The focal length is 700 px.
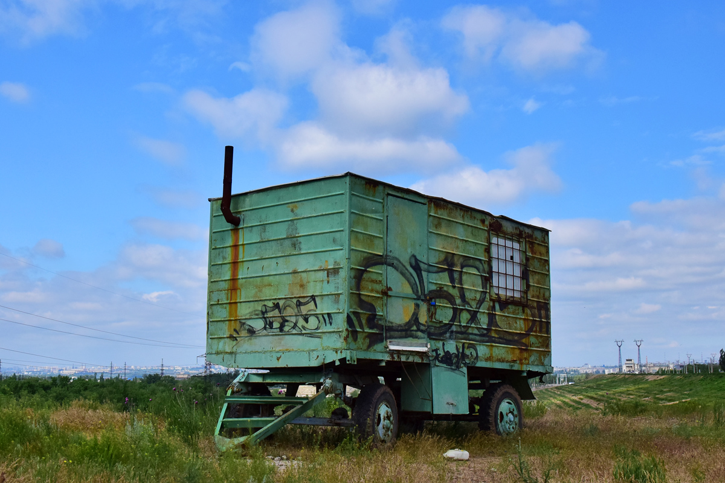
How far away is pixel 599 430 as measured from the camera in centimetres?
1245

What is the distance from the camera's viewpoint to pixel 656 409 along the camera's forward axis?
20.0 meters

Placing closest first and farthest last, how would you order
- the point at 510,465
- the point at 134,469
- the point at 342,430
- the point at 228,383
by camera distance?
the point at 134,469, the point at 510,465, the point at 342,430, the point at 228,383

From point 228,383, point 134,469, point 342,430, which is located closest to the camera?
point 134,469

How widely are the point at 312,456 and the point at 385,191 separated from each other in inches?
154

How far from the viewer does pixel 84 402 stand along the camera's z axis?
1452 centimetres

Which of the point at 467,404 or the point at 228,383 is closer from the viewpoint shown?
the point at 467,404

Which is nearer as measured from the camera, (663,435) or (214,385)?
(663,435)

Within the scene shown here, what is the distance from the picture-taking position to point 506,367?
1198cm

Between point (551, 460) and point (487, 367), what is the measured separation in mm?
3635

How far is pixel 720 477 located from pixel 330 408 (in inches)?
304

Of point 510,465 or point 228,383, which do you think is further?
point 228,383

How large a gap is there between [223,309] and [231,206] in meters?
1.60

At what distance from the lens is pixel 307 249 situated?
9.78 meters

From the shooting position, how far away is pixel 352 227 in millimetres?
9469

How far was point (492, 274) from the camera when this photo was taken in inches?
470

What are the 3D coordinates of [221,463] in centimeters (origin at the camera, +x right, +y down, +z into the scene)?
(-141, 221, 697)

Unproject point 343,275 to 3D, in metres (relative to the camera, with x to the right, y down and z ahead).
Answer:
(-0.25, 0.45, 9.30)

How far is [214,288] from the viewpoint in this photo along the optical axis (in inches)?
424

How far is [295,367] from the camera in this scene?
996 centimetres

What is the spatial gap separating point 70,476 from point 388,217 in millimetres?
5500

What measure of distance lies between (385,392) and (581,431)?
465cm

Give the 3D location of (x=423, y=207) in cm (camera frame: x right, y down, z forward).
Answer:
(94, -51, 1070)
